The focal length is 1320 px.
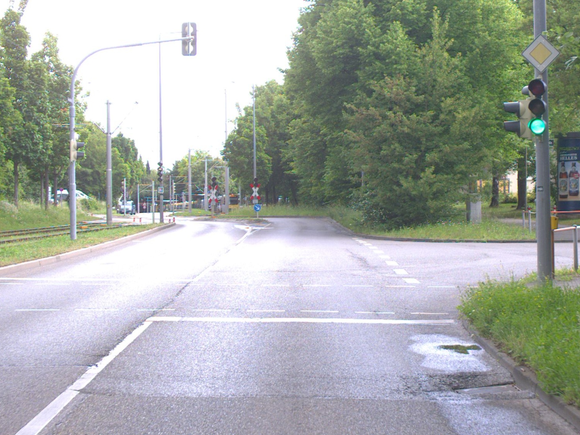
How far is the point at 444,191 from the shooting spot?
51.8 metres

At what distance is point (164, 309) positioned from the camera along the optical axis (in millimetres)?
17295

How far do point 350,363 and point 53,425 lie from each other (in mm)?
3952

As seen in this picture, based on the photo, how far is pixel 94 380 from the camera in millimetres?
10650

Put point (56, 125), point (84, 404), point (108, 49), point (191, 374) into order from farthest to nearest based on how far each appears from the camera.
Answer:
1. point (56, 125)
2. point (108, 49)
3. point (191, 374)
4. point (84, 404)

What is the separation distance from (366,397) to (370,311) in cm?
742

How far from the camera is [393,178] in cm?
5353

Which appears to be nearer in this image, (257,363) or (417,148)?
(257,363)

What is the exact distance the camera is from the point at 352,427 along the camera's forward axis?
8737 mm

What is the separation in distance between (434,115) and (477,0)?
5296 millimetres

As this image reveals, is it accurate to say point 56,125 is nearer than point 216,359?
No

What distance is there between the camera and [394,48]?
5354cm

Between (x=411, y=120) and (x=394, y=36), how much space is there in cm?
368

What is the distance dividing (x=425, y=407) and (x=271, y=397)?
115 centimetres

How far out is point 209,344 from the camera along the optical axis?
13.2m

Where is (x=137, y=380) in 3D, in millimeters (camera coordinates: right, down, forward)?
(-1236, 1304, 10690)

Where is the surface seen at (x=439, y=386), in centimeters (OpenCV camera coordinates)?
(122, 138, 1080)

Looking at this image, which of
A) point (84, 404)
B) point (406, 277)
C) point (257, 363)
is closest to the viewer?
point (84, 404)

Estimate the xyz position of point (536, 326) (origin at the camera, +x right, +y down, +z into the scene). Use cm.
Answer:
(225, 99, 1206)

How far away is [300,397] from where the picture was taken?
9.95 m

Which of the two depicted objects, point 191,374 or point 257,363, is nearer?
point 191,374

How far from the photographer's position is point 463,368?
11.7 m

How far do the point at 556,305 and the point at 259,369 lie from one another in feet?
11.9
